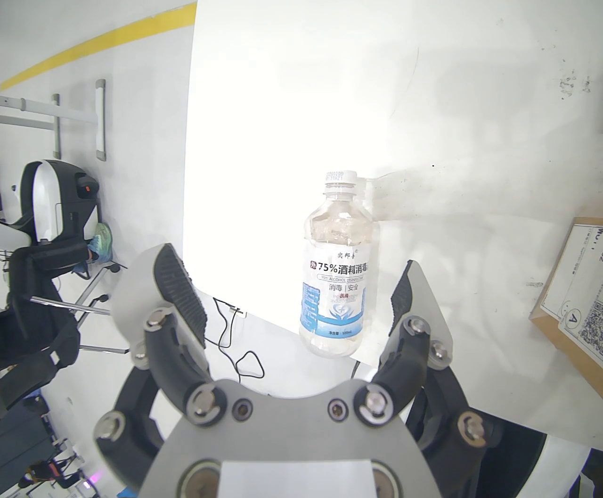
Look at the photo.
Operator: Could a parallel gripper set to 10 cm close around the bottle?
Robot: yes
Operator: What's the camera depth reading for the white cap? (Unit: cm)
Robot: Depth: 19.7 cm.
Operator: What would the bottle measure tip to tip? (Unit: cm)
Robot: I'd guess 17.3 cm.
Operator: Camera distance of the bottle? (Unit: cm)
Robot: About 19.7 cm.
